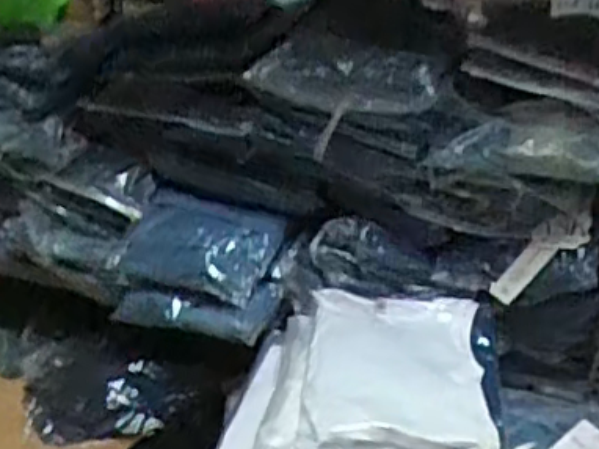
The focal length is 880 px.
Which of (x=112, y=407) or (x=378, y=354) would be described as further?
(x=112, y=407)

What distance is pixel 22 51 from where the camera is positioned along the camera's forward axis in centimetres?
121.9

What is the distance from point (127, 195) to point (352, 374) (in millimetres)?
464

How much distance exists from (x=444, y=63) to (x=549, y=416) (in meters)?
0.46

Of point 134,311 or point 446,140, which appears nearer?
point 446,140

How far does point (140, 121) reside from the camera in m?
1.21

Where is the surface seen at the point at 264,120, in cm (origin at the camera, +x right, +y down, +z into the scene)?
(-4.5, -13.4, 112.9)

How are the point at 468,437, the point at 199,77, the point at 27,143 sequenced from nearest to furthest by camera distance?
1. the point at 468,437
2. the point at 199,77
3. the point at 27,143

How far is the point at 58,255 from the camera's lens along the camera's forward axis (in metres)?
1.25

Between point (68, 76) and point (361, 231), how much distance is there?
0.45m

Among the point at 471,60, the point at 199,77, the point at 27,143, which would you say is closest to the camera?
the point at 471,60

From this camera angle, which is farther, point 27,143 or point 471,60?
point 27,143

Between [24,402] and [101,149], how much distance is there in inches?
15.05

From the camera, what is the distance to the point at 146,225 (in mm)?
1200

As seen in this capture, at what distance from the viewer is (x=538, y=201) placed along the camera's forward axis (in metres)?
1.04

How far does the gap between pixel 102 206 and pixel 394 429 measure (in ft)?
1.75

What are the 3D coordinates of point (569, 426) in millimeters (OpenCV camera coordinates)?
(337, 251, 1094)

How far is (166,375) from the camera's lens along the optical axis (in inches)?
47.19

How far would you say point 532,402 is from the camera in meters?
1.11

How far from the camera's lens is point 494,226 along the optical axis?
1083 mm

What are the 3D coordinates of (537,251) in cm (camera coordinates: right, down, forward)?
(28.7, 3.3, 106.4)

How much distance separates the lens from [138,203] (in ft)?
3.99

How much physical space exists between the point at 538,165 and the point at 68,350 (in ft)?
2.35
